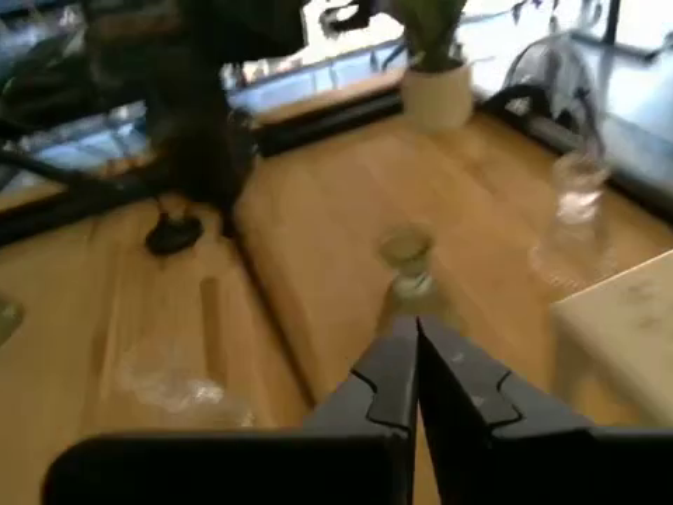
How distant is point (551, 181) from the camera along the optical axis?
454 millimetres

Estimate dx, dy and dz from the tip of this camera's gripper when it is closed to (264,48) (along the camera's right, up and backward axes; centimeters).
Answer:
(-6.0, 13.1, -14.6)

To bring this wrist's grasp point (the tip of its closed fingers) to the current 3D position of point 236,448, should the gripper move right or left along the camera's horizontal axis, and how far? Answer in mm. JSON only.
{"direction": "left", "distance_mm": 29}

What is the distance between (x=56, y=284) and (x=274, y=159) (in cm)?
29.8

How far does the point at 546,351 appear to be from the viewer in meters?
0.31

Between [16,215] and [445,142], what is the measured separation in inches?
22.57

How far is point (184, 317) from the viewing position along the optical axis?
42.9cm

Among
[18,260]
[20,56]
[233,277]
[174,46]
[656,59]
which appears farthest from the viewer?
[656,59]

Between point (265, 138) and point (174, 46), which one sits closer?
point (174, 46)

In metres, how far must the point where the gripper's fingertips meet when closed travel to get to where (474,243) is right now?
0.33

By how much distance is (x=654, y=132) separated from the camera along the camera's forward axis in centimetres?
195.2

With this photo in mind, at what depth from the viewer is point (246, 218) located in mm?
540

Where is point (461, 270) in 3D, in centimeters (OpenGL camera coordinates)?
(11.1, -1.5, -39.1)

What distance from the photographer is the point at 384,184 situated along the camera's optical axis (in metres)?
0.53

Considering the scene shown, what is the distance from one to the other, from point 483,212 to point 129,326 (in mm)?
354

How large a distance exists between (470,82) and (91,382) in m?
0.53

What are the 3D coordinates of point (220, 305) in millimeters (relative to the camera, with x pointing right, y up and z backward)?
(-105, -49, -431)

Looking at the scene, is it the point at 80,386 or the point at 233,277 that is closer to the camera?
the point at 80,386

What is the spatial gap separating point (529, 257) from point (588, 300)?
0.829ft

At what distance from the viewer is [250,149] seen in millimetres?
629

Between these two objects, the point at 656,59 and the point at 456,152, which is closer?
the point at 456,152

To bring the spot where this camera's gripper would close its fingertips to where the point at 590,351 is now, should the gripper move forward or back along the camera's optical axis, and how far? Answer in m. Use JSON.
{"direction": "forward", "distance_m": 0.028}

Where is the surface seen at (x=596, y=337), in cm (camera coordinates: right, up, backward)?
(8.1, -2.7, -13.4)

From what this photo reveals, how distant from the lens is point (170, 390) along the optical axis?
1.198 feet

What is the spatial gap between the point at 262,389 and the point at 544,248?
0.26 metres

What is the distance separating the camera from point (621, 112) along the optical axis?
2.14 meters

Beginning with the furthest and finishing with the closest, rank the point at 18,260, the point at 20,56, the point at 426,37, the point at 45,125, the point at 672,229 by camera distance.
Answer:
the point at 20,56 > the point at 45,125 > the point at 18,260 > the point at 426,37 > the point at 672,229
